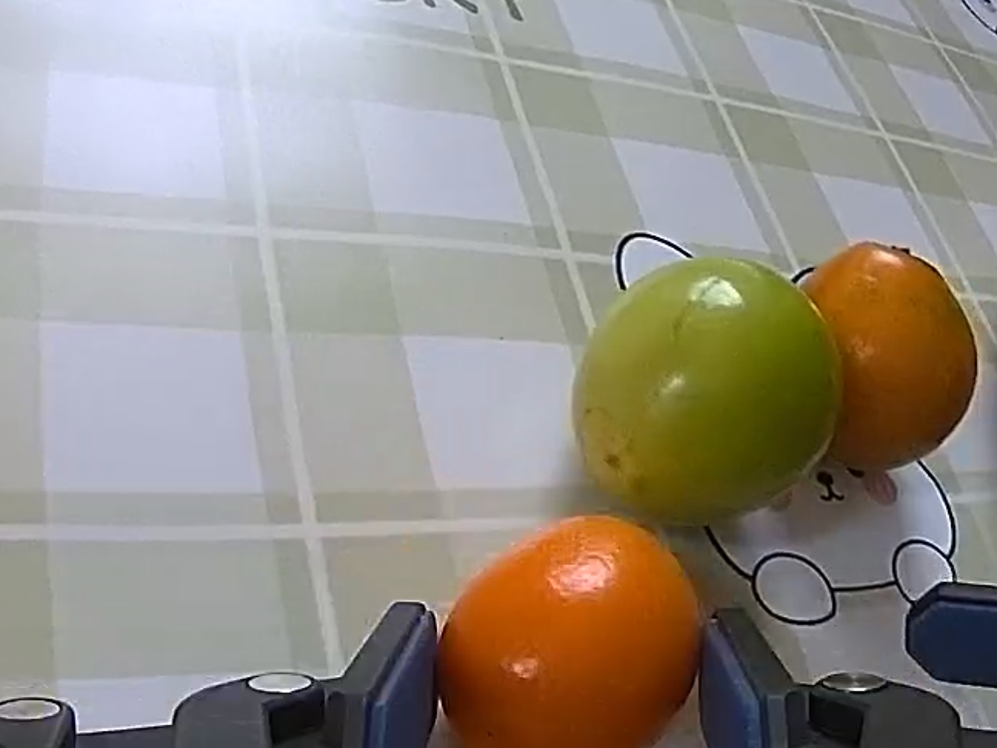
Question: Tell me: right or left, which way does the green fruit at x=708, y=380 have to move to be centred across the width of the photo?
Answer: left

Question: For grasp planning: is the width of the green fruit at x=708, y=380 more than 1 in?
Answer: yes

Question: What displacement of the small orange at x=571, y=637, in camera-frame left/right, up/down and forward/back, would make it coincide with the green fruit at x=708, y=380? [inches]
Answer: right by 0.9 in, up by 1.3 in and forward by 1.5 in

